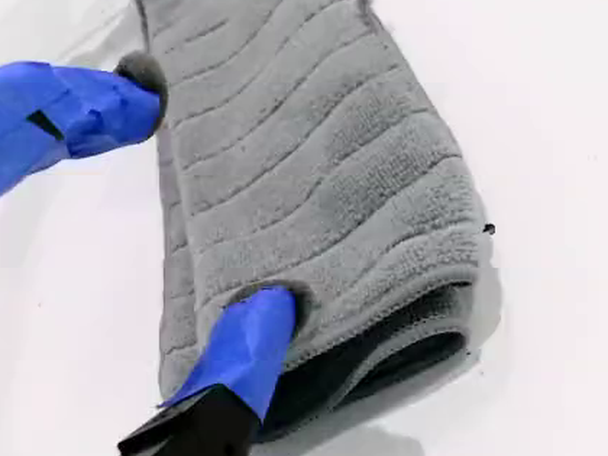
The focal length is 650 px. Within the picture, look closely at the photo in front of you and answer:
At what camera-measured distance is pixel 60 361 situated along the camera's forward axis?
0.771 ft

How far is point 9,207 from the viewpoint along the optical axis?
0.983 feet

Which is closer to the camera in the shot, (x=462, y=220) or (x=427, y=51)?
(x=462, y=220)

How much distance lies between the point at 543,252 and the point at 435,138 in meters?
0.037

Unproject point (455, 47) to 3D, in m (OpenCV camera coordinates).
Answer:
(0.044, -0.053, 0.190)

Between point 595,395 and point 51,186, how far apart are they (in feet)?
0.772

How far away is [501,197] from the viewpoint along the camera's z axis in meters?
0.160

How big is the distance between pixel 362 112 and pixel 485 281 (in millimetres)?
52

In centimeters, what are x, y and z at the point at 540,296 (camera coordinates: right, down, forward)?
(5.3, 1.5, 14.4)

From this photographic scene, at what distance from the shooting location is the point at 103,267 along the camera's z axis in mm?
243

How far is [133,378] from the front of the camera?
209 mm

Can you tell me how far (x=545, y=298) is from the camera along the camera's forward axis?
14.4 centimetres

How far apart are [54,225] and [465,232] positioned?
0.197 m

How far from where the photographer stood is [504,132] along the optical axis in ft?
0.550

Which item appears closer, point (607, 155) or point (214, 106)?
point (607, 155)

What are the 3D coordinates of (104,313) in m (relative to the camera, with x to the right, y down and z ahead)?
(-0.069, 0.029, 0.231)

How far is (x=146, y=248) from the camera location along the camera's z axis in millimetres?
232

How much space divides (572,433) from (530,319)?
0.025 m

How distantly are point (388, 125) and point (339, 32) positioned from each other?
0.045 metres

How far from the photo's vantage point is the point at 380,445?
15.2 centimetres

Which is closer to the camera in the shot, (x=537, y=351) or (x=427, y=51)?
(x=537, y=351)
